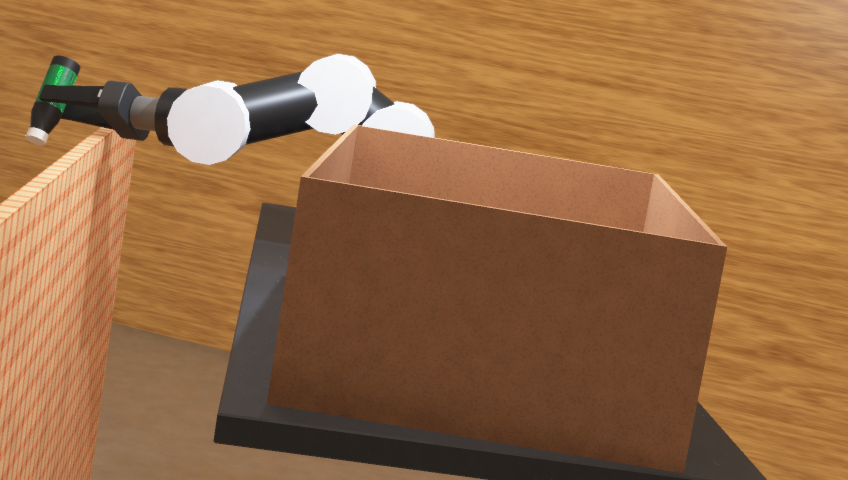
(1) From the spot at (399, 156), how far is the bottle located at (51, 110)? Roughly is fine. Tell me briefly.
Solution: Estimated: 0.6 metres.
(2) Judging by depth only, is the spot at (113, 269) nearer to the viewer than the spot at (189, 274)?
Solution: yes
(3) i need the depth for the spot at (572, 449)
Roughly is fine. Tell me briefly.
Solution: Depth: 1.5 metres.
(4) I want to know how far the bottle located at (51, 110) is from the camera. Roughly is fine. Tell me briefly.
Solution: It's roughly 2.3 metres from the lens.
